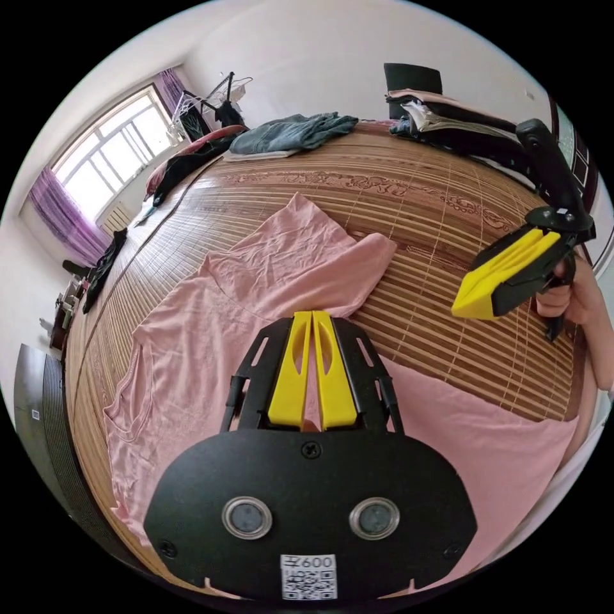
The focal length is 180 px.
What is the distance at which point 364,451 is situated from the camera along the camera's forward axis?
1.77 inches

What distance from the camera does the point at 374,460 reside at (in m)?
0.04

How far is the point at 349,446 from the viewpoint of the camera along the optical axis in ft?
0.15

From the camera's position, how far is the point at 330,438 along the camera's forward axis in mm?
50

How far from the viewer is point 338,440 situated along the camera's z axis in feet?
0.16

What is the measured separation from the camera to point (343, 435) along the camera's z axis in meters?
0.05

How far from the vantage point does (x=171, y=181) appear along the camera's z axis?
23.11 inches
